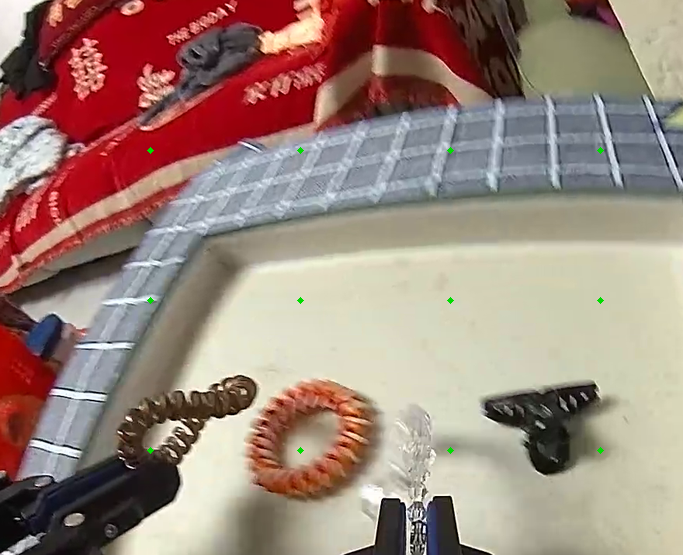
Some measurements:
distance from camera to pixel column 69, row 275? 72.7 in
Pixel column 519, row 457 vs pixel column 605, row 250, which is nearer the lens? pixel column 519, row 457
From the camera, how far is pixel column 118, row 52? 64.1 in
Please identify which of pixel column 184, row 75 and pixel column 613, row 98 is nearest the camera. pixel column 613, row 98
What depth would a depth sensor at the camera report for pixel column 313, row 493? 7.0 in
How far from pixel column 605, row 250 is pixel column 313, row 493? 7.0 in
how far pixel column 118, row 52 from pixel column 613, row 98 74.5 in
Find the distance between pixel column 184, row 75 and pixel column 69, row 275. 40.5 in
